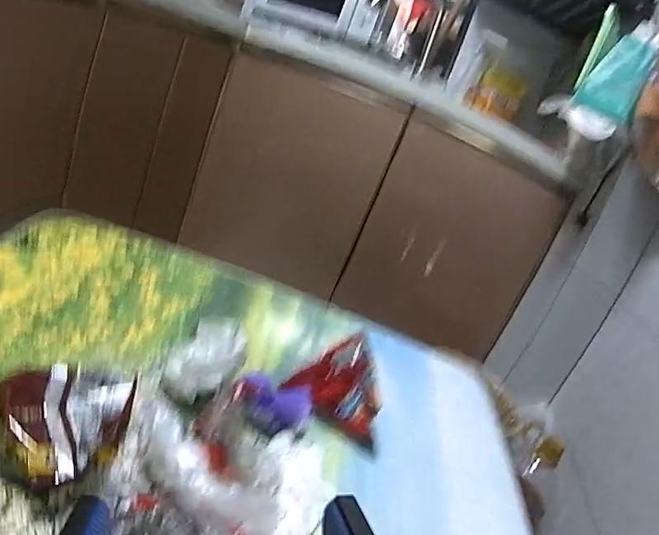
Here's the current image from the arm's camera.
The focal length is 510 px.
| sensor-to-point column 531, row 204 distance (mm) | 1206 |
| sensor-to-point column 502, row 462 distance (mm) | 473 |
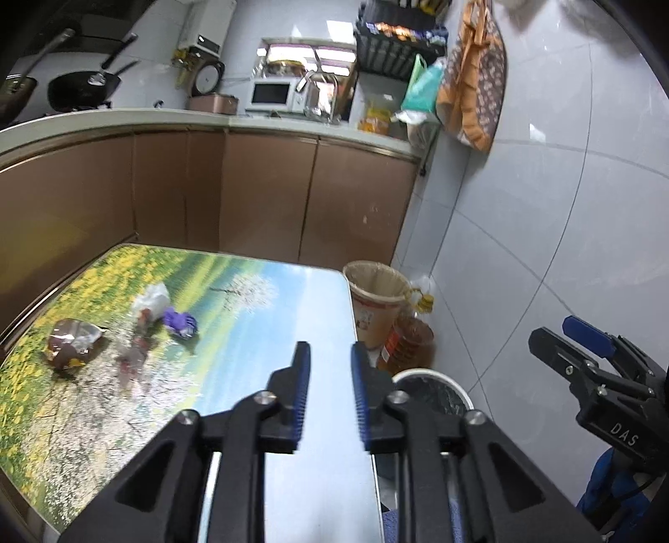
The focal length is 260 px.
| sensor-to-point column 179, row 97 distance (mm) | 1102 |
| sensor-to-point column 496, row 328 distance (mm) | 542 |
